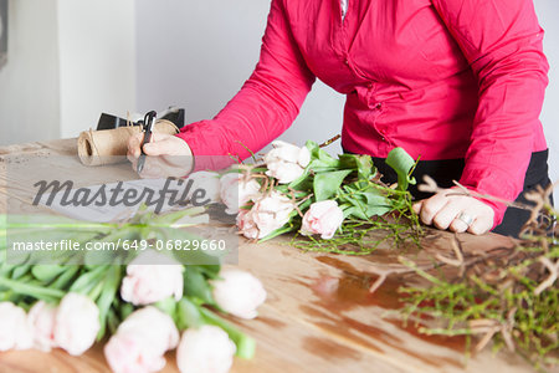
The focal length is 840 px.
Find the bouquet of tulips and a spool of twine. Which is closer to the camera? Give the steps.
Bouquet of tulips: at (313, 193), depth ~ 96.9 cm
Spool of twine: at (113, 142), depth ~ 129.7 cm
Depths: 96.9 < 129.7
Closer to the camera: bouquet of tulips
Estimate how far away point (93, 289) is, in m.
0.755
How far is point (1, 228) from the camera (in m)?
0.807
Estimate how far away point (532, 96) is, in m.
1.029
